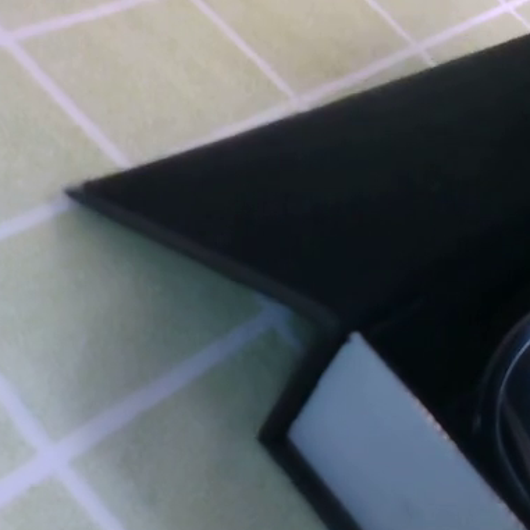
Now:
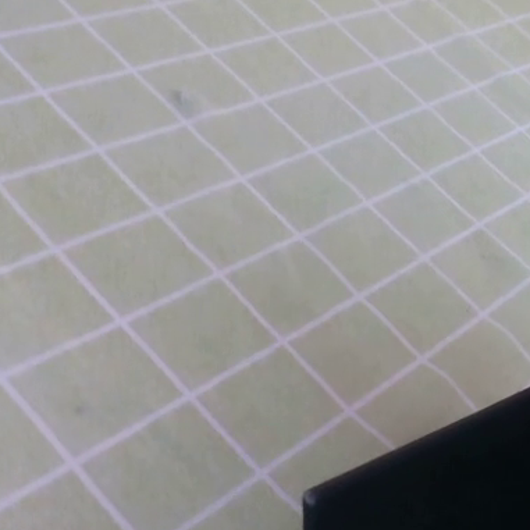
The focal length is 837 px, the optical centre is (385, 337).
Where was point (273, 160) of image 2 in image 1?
out of view
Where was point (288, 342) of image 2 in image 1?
out of view
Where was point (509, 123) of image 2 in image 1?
out of view
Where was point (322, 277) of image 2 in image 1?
out of view
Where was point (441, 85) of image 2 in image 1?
out of view
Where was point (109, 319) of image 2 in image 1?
out of view
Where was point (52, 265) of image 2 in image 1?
out of view
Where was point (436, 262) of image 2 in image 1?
out of view
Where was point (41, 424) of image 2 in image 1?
out of view
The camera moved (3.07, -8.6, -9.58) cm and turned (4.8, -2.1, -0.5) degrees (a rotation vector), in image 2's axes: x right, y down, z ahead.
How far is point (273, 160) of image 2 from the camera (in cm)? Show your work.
Same point in image 1: out of view, so can't triangulate
Estimated depth: about 40.1 cm
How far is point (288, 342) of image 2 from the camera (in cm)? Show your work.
Same point in image 1: out of view, so can't triangulate
Estimated depth: about 33.4 cm
